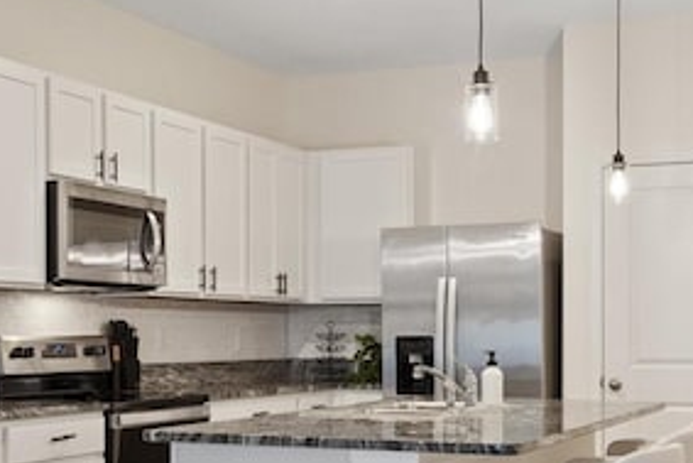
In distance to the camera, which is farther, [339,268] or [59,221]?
[339,268]

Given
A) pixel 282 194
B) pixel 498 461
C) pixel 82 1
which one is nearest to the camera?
pixel 498 461

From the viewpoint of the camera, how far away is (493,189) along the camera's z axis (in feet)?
22.6

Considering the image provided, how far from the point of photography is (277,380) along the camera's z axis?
23.6 feet

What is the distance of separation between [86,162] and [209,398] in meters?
1.19

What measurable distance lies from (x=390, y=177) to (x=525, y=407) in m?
2.94

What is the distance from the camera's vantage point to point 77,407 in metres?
4.59

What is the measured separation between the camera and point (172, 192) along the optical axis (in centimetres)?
578

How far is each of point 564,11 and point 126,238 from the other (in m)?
2.45

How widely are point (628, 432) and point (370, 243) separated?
190cm

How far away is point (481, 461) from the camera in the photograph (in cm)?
353

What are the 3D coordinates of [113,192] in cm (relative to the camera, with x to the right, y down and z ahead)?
(-102, -17, 521)

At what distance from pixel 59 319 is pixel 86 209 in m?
0.67

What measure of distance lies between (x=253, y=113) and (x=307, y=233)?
0.82 meters

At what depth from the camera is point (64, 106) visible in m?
5.04

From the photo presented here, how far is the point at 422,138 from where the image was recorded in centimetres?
712

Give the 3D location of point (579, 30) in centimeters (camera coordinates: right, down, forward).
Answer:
(121, -104, 608)

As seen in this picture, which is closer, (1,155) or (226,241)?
(1,155)

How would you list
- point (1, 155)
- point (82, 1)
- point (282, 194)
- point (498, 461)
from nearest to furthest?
point (498, 461) → point (1, 155) → point (82, 1) → point (282, 194)

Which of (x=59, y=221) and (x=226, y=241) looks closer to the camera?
(x=59, y=221)

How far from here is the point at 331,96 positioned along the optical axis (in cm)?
740

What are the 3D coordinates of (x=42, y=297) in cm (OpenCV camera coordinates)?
(-138, 31, 534)

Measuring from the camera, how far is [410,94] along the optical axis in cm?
717
